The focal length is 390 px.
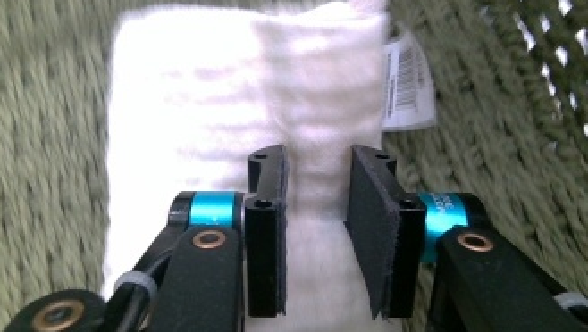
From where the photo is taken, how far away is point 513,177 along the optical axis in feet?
0.388

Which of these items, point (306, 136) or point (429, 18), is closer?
point (306, 136)

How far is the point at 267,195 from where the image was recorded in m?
0.079

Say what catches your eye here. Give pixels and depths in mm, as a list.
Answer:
- barcode label (408,83): 129 mm
- white folded towel (188,100): 130 mm

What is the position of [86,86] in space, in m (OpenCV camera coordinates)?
(-0.075, -0.029, 0.138)

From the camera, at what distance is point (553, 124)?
0.395 feet

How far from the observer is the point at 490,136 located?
0.122 metres

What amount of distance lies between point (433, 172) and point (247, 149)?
5.7 centimetres

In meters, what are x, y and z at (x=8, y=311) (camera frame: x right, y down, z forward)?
(-0.089, 0.046, 0.118)

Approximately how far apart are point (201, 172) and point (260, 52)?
4.3 centimetres

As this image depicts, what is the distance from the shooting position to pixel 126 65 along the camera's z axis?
136 millimetres

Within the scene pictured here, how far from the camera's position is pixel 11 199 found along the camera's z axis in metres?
0.127

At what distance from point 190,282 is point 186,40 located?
9.8 centimetres

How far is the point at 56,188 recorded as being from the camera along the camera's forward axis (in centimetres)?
12.8

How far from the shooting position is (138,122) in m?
0.131

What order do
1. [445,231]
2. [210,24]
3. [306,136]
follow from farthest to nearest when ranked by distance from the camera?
1. [210,24]
2. [306,136]
3. [445,231]

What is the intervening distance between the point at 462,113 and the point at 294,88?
0.055 meters

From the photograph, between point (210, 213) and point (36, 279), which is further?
point (36, 279)
